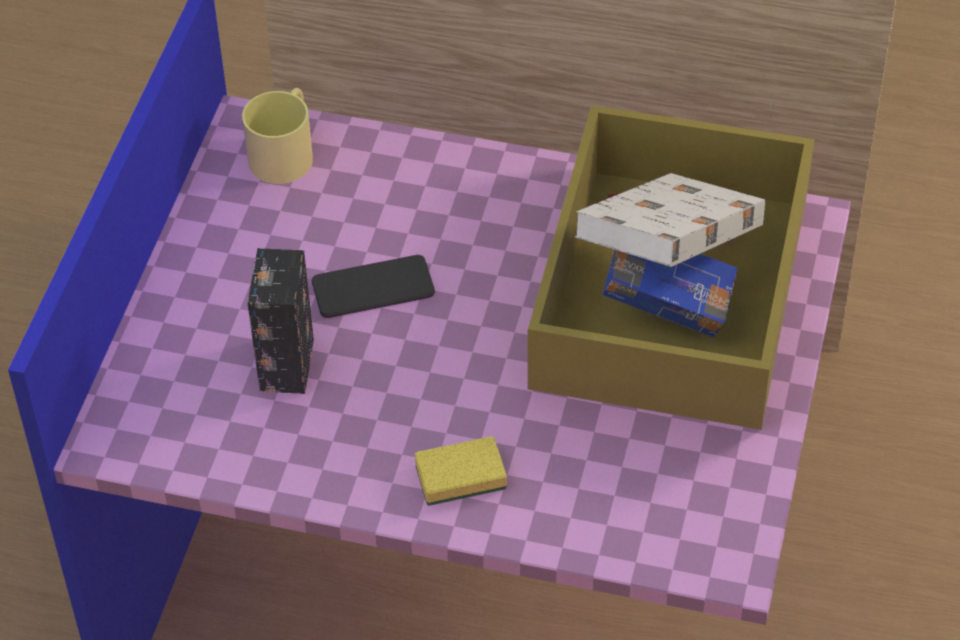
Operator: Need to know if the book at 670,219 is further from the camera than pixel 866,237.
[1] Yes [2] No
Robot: [2] No
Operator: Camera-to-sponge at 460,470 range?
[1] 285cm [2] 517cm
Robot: [1] 285cm
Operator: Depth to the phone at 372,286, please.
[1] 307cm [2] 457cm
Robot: [1] 307cm
